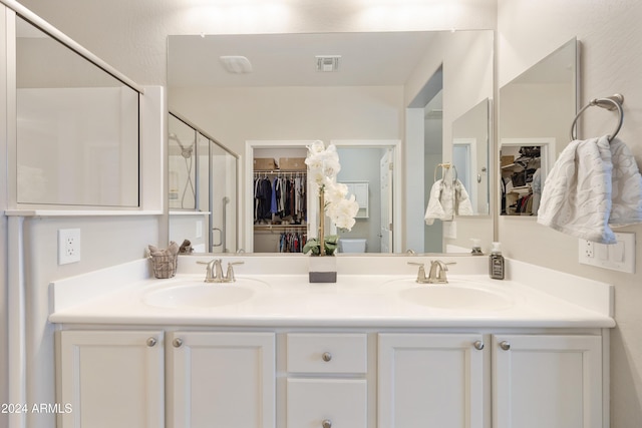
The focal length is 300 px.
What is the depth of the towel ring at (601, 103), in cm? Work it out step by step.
Endpoints: (572, 122), (623, 122)
Real size ≈ 15.1 cm
Size in pixels = 623 - 572 = 51 px
Distance from the camera = focal length · real size / size in pixels = 300 · 15.1 / 51 = 88.8 cm
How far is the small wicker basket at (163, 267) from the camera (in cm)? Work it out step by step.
Endpoints: (150, 264), (177, 264)
Real size ≈ 13.0 cm
Size in pixels = 177 - 150 = 27 px
Distance from the camera = focal length · real size / size in pixels = 300 · 13.0 / 27 = 144.4 cm
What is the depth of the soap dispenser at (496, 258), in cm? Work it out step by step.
Endpoints: (497, 241), (496, 279)
Real size ≈ 18.7 cm
Size in pixels = √((497 - 496)² + (279 - 241)²) = 38 px
Distance from the camera = focal length · real size / size in pixels = 300 · 18.7 / 38 = 147.6 cm
